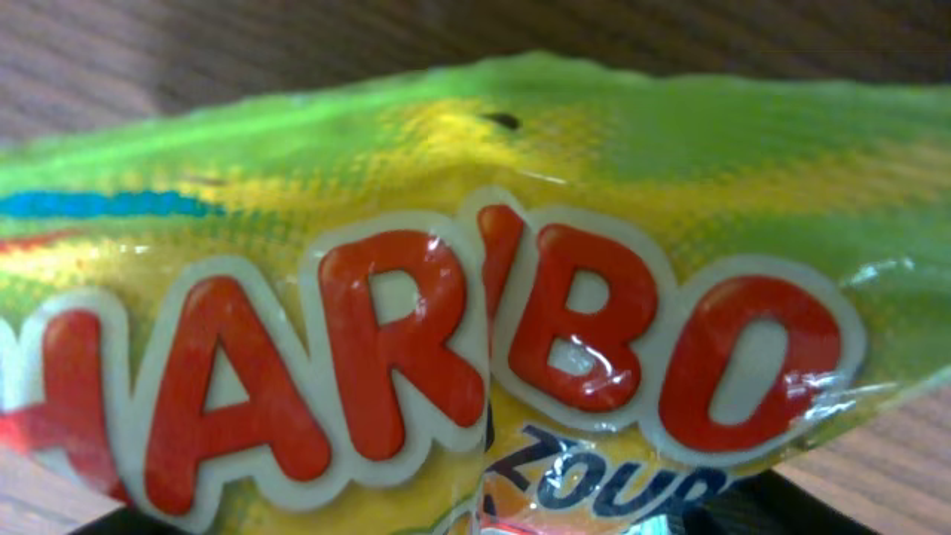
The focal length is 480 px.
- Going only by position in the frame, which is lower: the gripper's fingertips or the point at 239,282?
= the gripper's fingertips
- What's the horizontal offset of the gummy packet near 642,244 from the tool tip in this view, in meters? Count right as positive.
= +0.021
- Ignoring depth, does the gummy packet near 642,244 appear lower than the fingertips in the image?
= no
